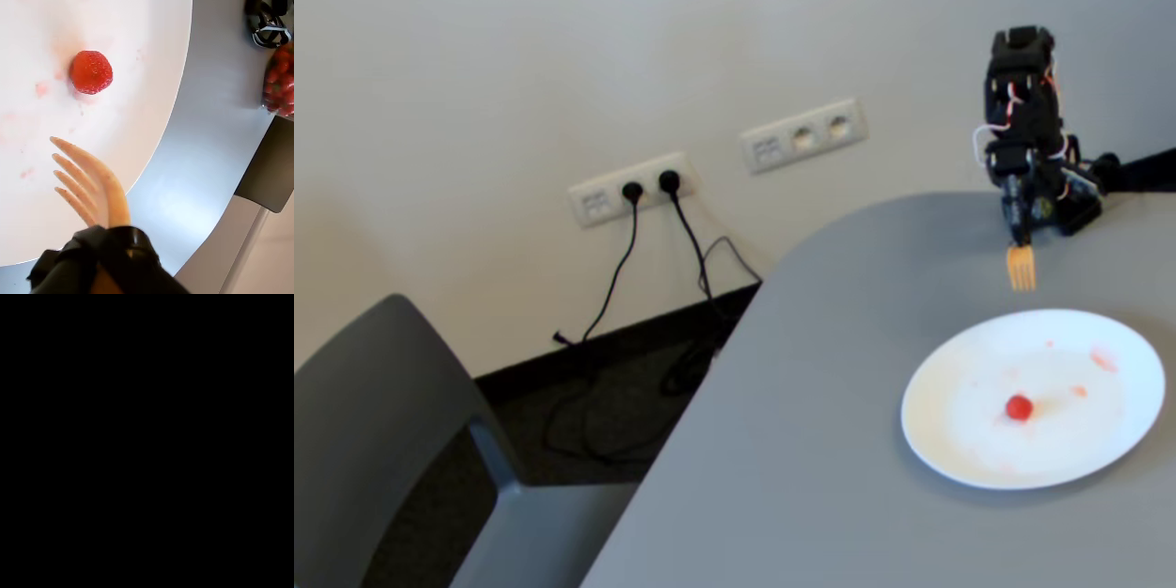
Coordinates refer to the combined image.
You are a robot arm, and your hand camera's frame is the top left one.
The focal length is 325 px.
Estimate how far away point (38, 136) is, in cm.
20.5
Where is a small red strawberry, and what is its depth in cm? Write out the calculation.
Location: (92, 73)
Endpoints: (90, 51), (90, 94)
Span in pixels = 94 − 51 = 43 px
Real span ≈ 2.7 cm
Distance = focal length × real span / span in pixels = 325 × 2.7 / 43 = 20.4 cm
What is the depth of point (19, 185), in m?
0.203
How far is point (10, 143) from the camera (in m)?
0.190
